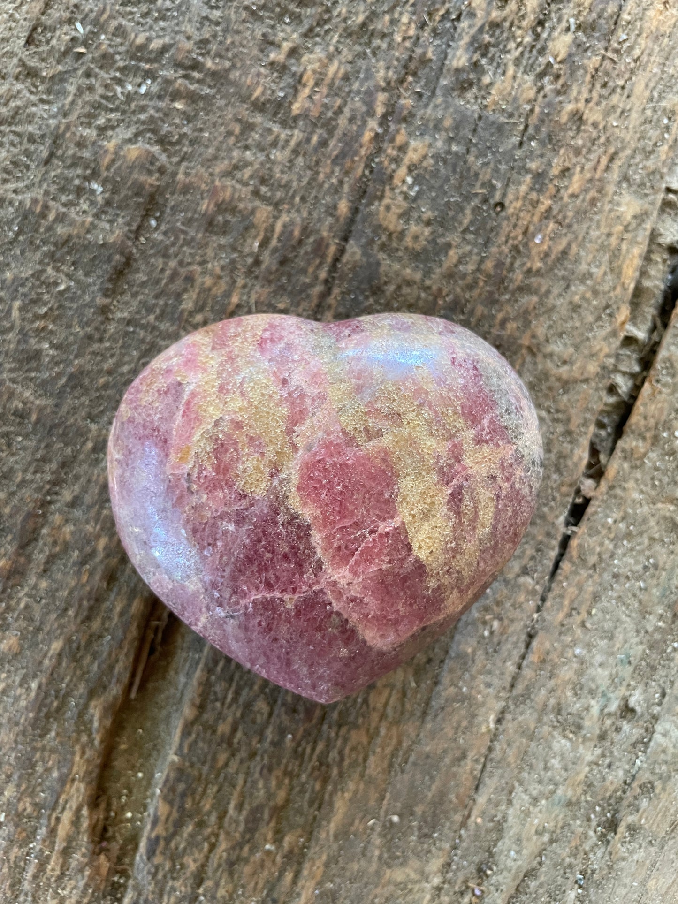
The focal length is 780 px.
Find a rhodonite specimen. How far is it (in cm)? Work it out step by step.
Location: (322, 487)
Edge pixels: (116, 512), (539, 462)
Size in the image = √((539 - 116)² + (512 - 462)²) = 426 px
Physical size ≈ 6.9 cm
Depth = focal length × physical size / size in the image = 780 × 6.9 / 426 = 12.6 cm
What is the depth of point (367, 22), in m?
0.16
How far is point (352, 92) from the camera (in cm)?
16.4
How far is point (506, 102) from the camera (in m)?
0.17
